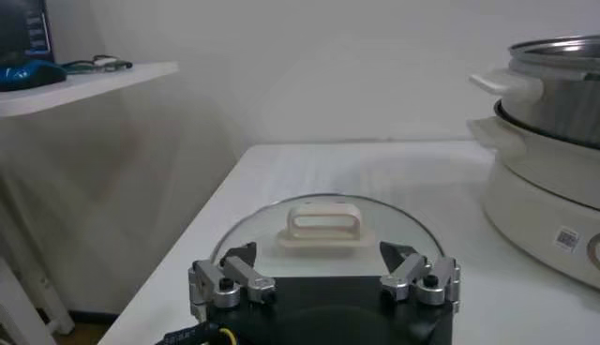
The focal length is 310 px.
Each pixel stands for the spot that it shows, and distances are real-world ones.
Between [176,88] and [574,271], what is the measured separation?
77.5 cm

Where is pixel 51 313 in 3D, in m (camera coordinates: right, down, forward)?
(-0.924, 0.506, 1.119)

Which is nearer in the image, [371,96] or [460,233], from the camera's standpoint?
[460,233]

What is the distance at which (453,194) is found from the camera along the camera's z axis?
492 mm

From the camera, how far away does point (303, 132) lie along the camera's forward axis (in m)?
0.74

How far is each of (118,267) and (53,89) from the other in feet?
2.73

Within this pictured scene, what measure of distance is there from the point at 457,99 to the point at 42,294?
1.45 metres

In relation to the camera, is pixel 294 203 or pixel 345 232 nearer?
pixel 345 232

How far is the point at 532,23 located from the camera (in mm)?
579

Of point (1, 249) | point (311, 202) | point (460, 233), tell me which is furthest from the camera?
point (1, 249)

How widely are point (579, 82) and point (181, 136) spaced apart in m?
0.76

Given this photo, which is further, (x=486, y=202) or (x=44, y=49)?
(x=44, y=49)

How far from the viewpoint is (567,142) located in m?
0.28

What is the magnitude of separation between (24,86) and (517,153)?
591 millimetres

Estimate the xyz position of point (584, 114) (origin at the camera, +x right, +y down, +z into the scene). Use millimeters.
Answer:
(250, -54, 270)

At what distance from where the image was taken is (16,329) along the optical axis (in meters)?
0.88

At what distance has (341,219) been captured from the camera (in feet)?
1.18

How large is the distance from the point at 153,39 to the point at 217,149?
28.4 centimetres

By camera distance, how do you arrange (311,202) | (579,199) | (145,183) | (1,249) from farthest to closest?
(1,249) → (145,183) → (311,202) → (579,199)

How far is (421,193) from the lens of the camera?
502 mm

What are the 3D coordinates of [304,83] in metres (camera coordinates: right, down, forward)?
(0.003, -0.204, 0.688)

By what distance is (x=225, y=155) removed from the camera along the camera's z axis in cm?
79.0

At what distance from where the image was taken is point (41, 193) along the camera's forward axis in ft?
3.03
